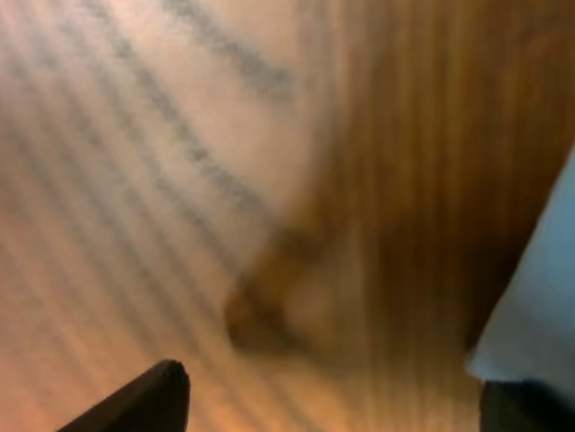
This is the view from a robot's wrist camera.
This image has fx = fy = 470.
Q: Report the depth value at point (472, 219). Give it in centimetres. Just the number.
A: 7.7
Q: Report the depth value at point (47, 264). Give it in centimetres. Just the number.
A: 10.9
Q: Report the depth value at point (223, 239). Give it in centimetres. Just the number.
A: 9.3
Q: Report the depth value at point (316, 381). Give it in centimetres. Just the number.
A: 10.5
Q: Report the depth value at point (291, 386). Give it in centimetres. Just the number.
A: 10.8
Q: Report the depth value at point (533, 99). Give it in centimetres. Just the number.
A: 6.6
Q: Kindly provide the distance between point (533, 99) and point (472, 219). Give it in centimetres. Just the number.
A: 2.2
Q: Looking at this photo, what's the depth of point (425, 383) in centimetres? Just the number.
A: 9.7
